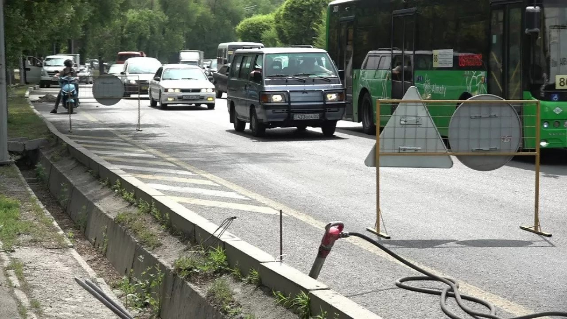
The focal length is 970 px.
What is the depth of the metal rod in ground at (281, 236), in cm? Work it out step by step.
Edge pixels: (280, 209), (280, 262)
True size ≈ 37.3 cm
Apparent size = 262 − 209 = 53 px
Distance from the camera = focal length × true size / apparent size = 970 × 37.3 / 53 = 682.7 cm
